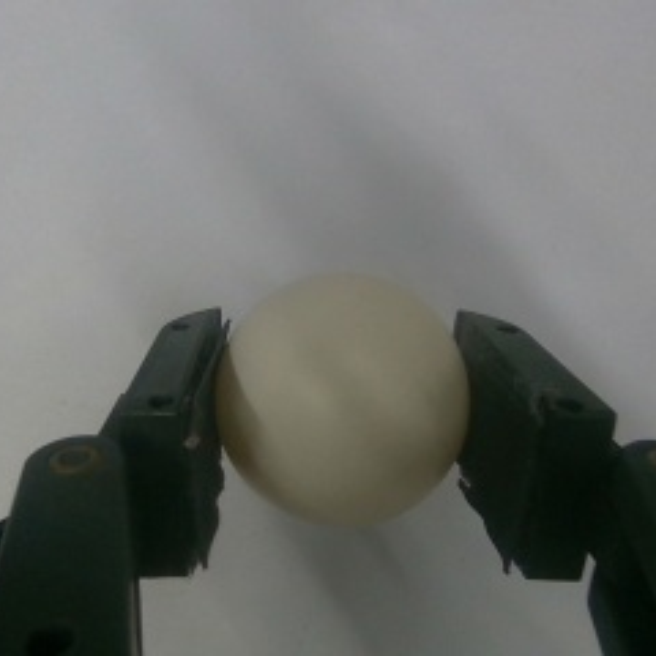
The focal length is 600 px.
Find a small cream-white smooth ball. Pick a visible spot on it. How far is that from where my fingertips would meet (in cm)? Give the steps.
Where the fingertips would meet: at (324, 362), depth: about 11.2 cm
Small cream-white smooth ball: at (340, 392), depth: about 7.0 cm
Ahead = object depth - fingertip depth = 7.0 - 11.2 = -4.2 cm
Right of the fingertips: about -0.1 cm
Down from the fingertips: about 0.1 cm
Total distance = sqrt(ahead^2 + right^2 + down^2) = sqrt((-4.2)^2 + (-0.1)^2 + 0.1^2) = 4.2 cm
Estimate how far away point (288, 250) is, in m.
0.164
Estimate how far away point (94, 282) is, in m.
0.159
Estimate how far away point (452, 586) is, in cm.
15.6
